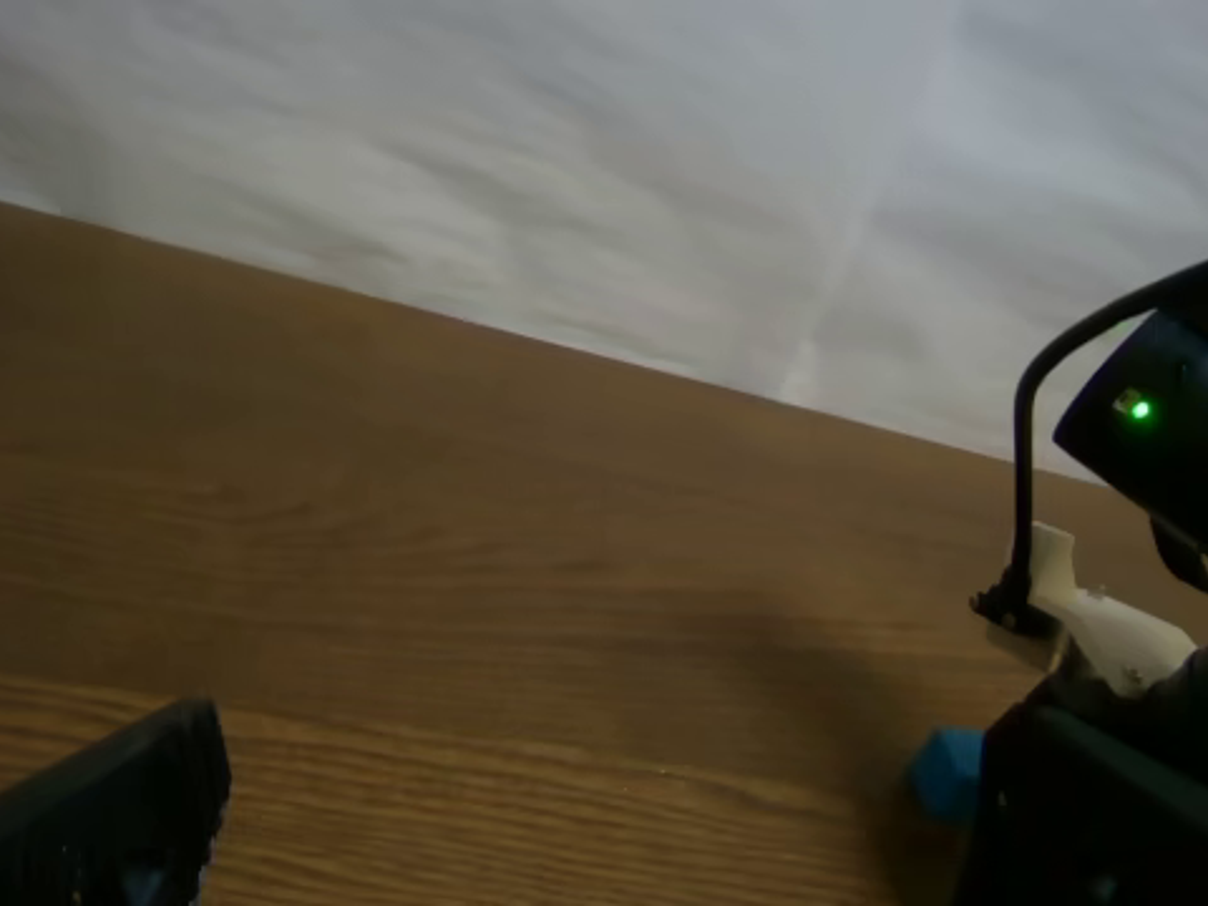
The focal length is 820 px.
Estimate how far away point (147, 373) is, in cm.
43.4
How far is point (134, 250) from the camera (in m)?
0.550
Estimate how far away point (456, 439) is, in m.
0.477
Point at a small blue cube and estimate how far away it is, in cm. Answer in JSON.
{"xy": [945, 771], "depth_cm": 34.0}
